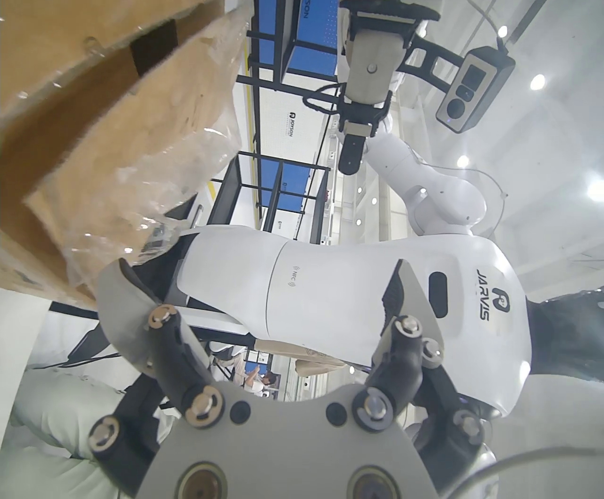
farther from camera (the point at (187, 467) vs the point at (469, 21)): point at (469, 21)
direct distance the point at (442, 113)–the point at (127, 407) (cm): 32
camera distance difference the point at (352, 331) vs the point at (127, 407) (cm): 29
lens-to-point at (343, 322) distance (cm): 37
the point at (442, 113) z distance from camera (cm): 22
